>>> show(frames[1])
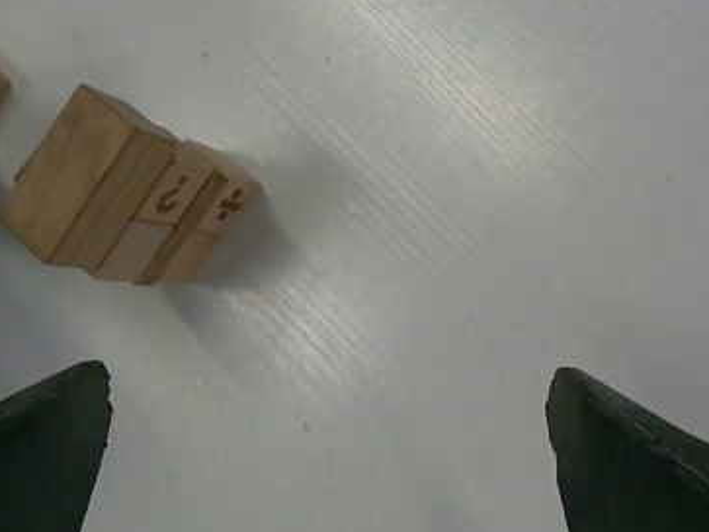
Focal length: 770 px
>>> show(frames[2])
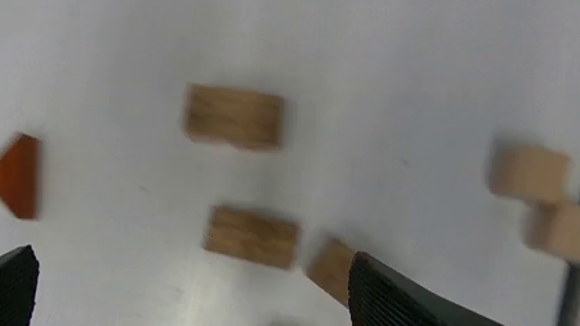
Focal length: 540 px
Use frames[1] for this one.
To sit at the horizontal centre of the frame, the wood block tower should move right.
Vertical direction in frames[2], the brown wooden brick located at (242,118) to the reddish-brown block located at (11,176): down.
